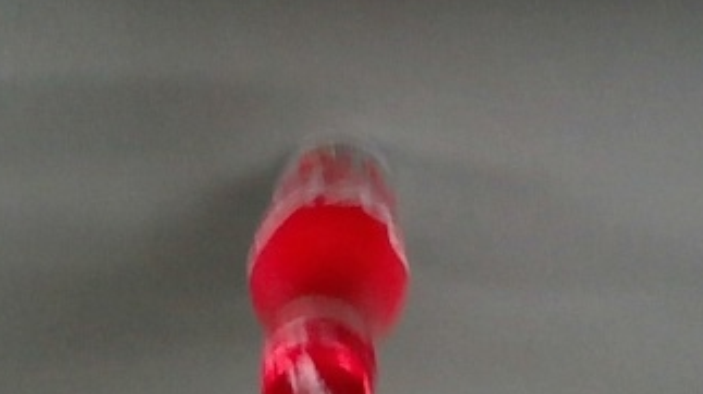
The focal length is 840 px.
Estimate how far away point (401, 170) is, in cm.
37.1
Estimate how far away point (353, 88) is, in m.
0.36
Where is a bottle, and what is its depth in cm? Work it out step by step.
Location: (325, 271)
Edge pixels: (251, 291), (405, 291)
Size in pixels = 405 - 251 = 154 px
Real size ≈ 4.4 cm
Distance = focal length * real size / size in pixels = 840 * 4.4 / 154 = 24.0 cm
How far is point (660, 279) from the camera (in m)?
0.38
